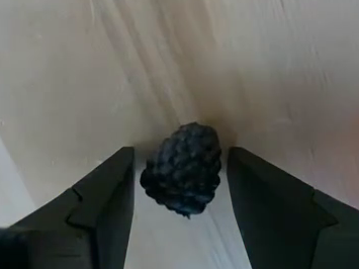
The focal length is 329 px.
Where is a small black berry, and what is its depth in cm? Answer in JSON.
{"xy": [183, 168], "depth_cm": 9.9}
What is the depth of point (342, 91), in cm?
10.6
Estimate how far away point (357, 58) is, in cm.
10.3
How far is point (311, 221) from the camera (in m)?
0.061
